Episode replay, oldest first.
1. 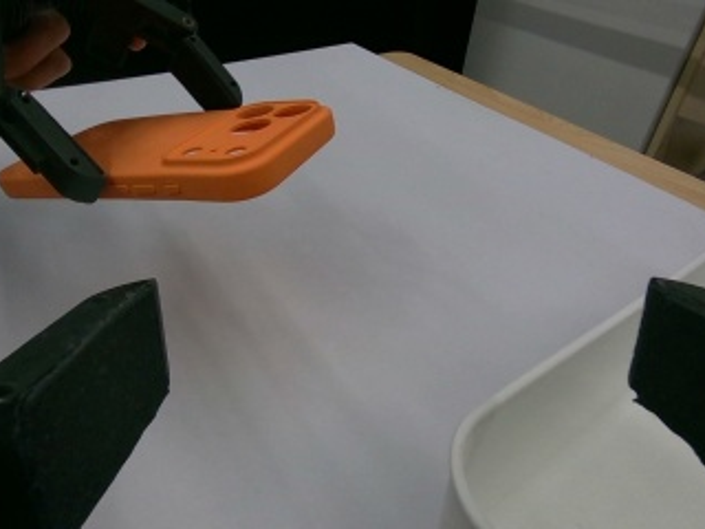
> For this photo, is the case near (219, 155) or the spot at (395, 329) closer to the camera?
case near (219, 155)
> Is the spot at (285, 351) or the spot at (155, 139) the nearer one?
spot at (155, 139)
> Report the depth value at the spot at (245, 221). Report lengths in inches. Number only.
13.7
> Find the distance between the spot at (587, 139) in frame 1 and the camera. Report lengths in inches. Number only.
20.5
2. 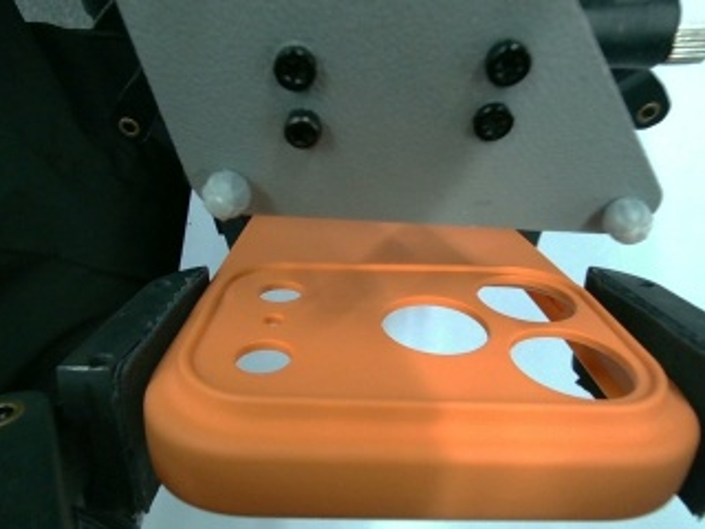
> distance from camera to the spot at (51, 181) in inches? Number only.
9.7
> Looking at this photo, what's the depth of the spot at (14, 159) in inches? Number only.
9.4
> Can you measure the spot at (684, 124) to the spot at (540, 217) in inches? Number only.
10.3
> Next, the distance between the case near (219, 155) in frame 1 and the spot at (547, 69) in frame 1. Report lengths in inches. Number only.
62.3
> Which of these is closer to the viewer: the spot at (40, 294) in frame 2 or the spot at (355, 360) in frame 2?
spot at (355, 360) in frame 2
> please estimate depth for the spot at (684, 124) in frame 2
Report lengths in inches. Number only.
10.4
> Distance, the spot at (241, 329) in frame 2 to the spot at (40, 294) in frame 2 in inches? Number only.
9.0
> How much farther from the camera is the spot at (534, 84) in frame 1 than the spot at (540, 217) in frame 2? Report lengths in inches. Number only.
58.0
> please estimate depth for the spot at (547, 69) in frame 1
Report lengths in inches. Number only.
58.7
